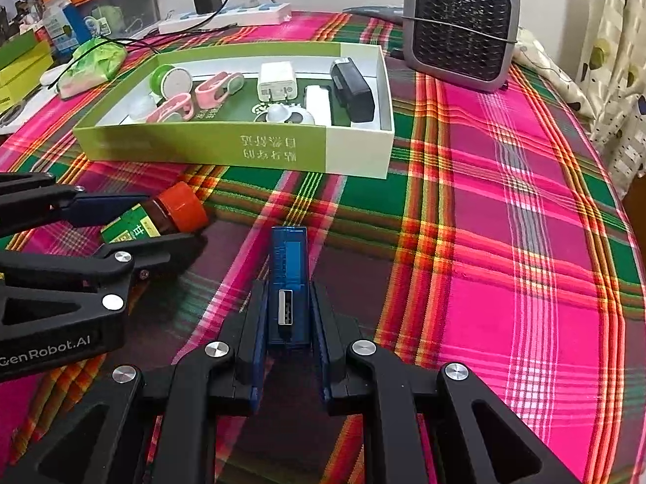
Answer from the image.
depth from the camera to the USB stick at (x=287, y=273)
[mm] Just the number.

114

